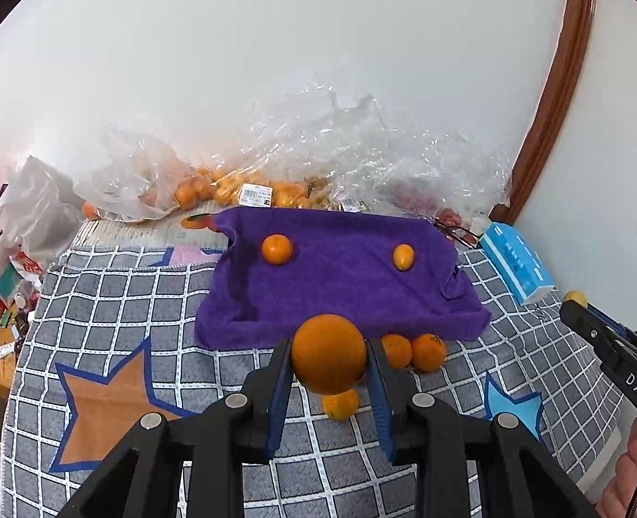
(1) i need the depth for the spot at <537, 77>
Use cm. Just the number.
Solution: 43.3
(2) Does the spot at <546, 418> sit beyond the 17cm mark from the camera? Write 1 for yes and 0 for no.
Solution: 1
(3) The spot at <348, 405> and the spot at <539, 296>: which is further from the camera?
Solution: spot at <539, 296>
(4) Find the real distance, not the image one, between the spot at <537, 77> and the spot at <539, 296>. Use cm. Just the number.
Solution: 52.9
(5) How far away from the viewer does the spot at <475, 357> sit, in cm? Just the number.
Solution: 31.4
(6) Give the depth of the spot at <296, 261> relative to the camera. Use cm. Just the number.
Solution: 39.1
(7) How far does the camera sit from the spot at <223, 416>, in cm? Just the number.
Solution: 6.6
